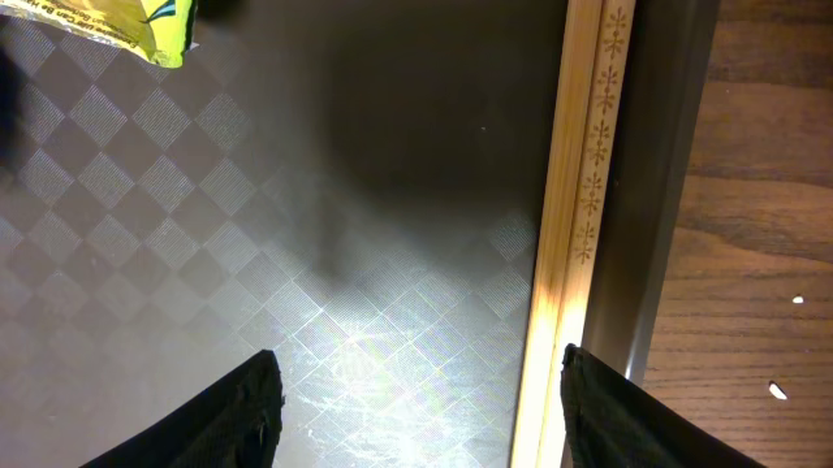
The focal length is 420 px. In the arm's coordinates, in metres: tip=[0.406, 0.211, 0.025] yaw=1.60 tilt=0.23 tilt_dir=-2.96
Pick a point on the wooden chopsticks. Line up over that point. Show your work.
Wooden chopsticks: pixel (579, 221)
Where the gripper would land: (416, 325)
Offset right in the image ≈ 0.045 m
Offset up in the image ≈ 0.033 m
Image right, in the arm's axes = (cos(yaw), sin(yaw)) = (cos(1.60), sin(1.60)) = (-0.029, 1.000)
Image up, in the arm's axes = (-sin(yaw), cos(yaw)) = (-1.000, -0.029)
Move = offset right × image right + offset up × image up = 0.045 × (-0.029, 1.000) + 0.033 × (-1.000, -0.029) = (-0.034, 0.044) m
Goal = tip + move = (0.406, 0.211) + (-0.034, 0.044) = (0.372, 0.255) m
Distance to move = √((-0.034)² + 0.044²) = 0.056 m
Lined up before moving (within 0.02 m)? 0.056 ≥ 0.02, so no
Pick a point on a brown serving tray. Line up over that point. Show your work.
Brown serving tray: pixel (326, 194)
Where the gripper would land: (416, 325)
Offset right in the image ≈ -0.026 m
Offset up in the image ≈ 0.040 m
Image right, in the arm's axes = (cos(yaw), sin(yaw)) = (cos(1.60), sin(1.60)) = (-0.029, 1.000)
Image up, in the arm's axes = (-sin(yaw), cos(yaw)) = (-1.000, -0.029)
Move = offset right × image right + offset up × image up = -0.026 × (-0.029, 1.000) + 0.040 × (-1.000, -0.029) = (-0.039, -0.027) m
Goal = tip + move = (0.406, 0.211) + (-0.039, -0.027) = (0.367, 0.184) m
Distance to move = √((-0.039)² + (-0.027)²) = 0.047 m
Lined up before moving (within 0.02 m)? 0.047 ≥ 0.02, so no
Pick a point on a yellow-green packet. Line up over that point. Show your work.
Yellow-green packet: pixel (130, 26)
Where the gripper would land: (416, 325)
Offset right in the image ≈ -0.065 m
Offset up in the image ≈ 0.080 m
Image right, in the arm's axes = (cos(yaw), sin(yaw)) = (cos(1.60), sin(1.60)) = (-0.029, 1.000)
Image up, in the arm's axes = (-sin(yaw), cos(yaw)) = (-1.000, -0.029)
Move = offset right × image right + offset up × image up = -0.065 × (-0.029, 1.000) + 0.080 × (-1.000, -0.029) = (-0.078, -0.067) m
Goal = tip + move = (0.406, 0.211) + (-0.078, -0.067) = (0.328, 0.144) m
Distance to move = √((-0.078)² + (-0.067)²) = 0.103 m
Lined up before moving (within 0.02 m)? 0.103 ≥ 0.02, so no
